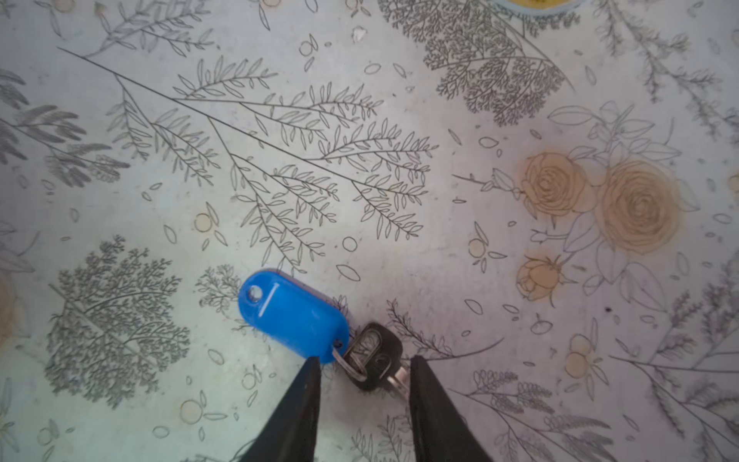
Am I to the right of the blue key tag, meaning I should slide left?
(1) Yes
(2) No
1
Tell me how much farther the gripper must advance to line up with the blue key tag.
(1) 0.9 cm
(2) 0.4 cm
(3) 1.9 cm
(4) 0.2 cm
3
